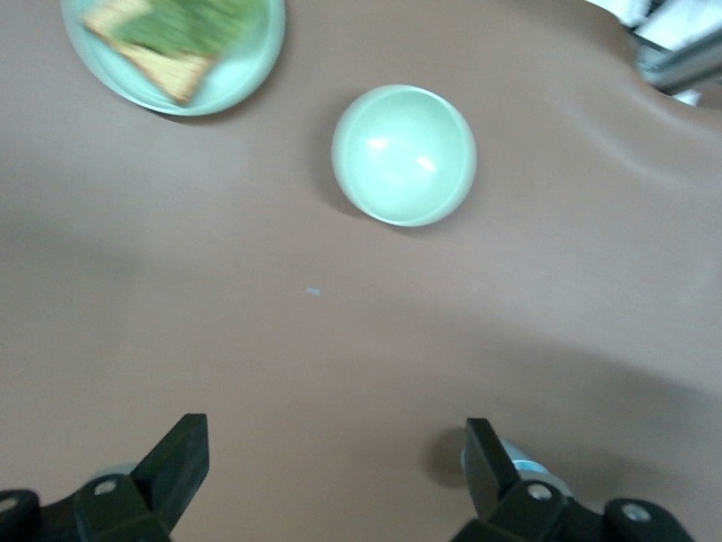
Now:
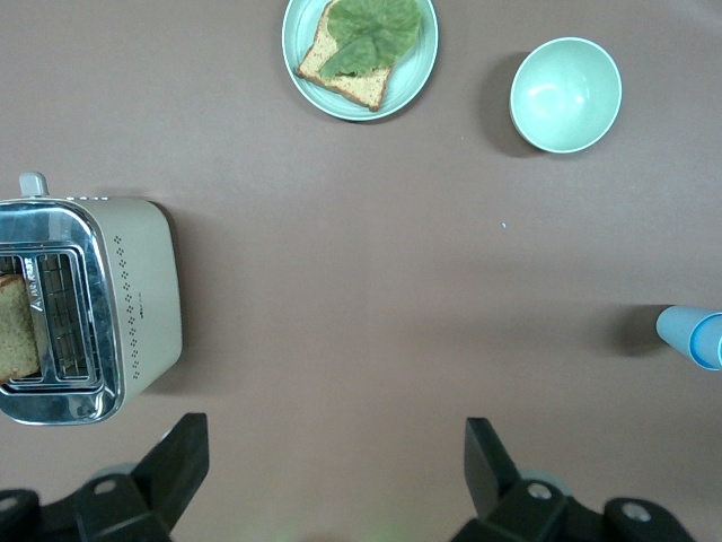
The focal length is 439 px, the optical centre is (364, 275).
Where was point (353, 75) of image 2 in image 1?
[154, 50]
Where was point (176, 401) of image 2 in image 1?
out of view
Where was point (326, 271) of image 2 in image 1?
[69, 290]
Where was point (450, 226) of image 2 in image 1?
[246, 274]
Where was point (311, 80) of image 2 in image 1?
[101, 39]
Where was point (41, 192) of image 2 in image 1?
out of view
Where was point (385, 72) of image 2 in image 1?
[200, 62]
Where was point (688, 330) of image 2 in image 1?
hidden
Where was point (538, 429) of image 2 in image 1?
out of view
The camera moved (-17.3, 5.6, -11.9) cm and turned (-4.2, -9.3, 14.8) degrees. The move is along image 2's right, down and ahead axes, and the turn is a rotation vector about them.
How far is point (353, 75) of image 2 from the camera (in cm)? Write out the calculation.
Match in image 1: (154, 50)
Lens distortion: small
Corrected for the turn = (154, 50) rotated by (4.2, 9.3, -14.8) degrees = (178, 77)
Parallax in x = 178 - 353 = -175 px
Pixels from centre = 178 - 364 = -186 px
Depth = (focal length × move right - pixels from centre × move ahead) / parallax = (439 × (-17.3) - (-186) × (-11.9)) / (-175) = (-7594.7 - 2213.4) / (-175) = -9808.1 / (-175) = 56.0 cm
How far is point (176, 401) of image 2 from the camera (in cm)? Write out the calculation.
Match in image 1: out of view, so can't triangulate
Estimated depth ≈ 66.9 cm
